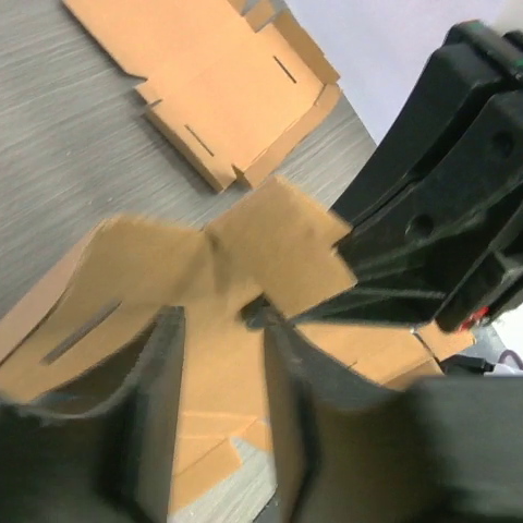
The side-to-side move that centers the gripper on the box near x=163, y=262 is 0.7 inches to the left.
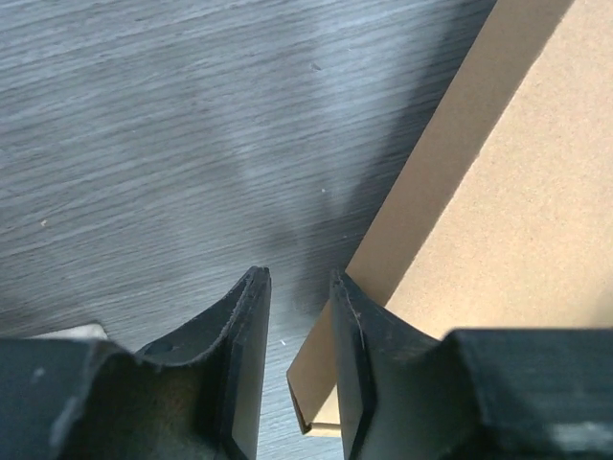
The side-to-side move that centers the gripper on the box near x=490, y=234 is 2.7 inches to the right.
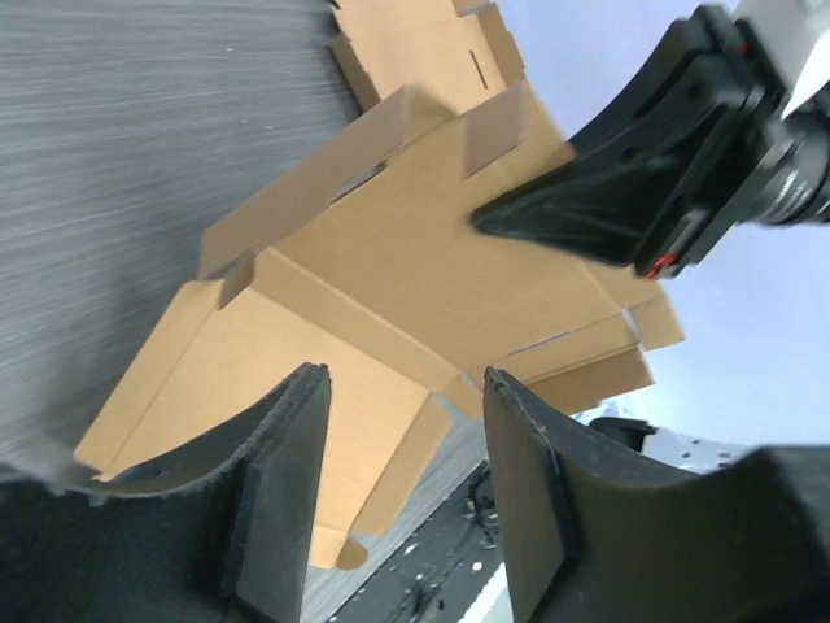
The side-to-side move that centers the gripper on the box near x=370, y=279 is 0.9 inches to the left.
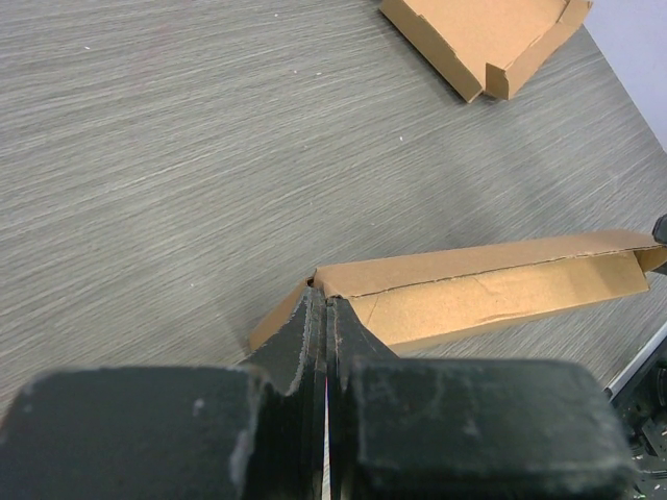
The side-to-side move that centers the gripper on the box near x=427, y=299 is 1.6 inches to the right.
